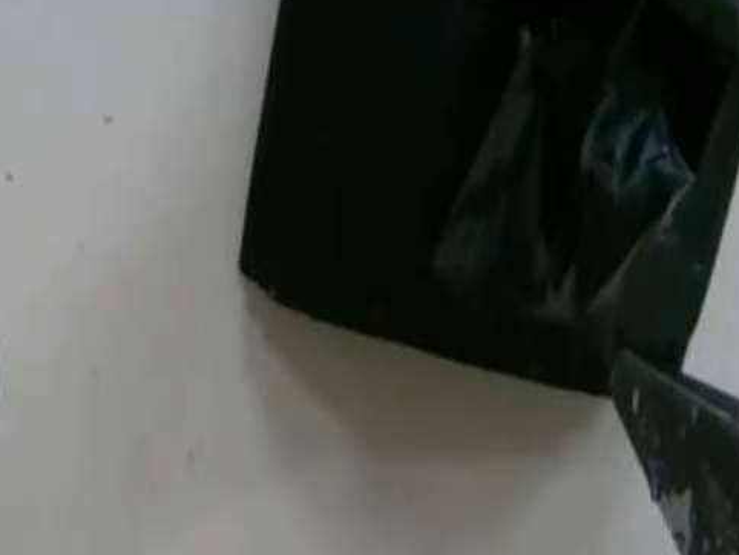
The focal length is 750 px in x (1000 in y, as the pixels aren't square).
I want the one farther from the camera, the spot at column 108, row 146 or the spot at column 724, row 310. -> The spot at column 724, row 310
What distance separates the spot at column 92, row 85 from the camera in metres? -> ~0.463 meters
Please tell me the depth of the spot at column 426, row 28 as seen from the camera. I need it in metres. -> ~0.453 meters
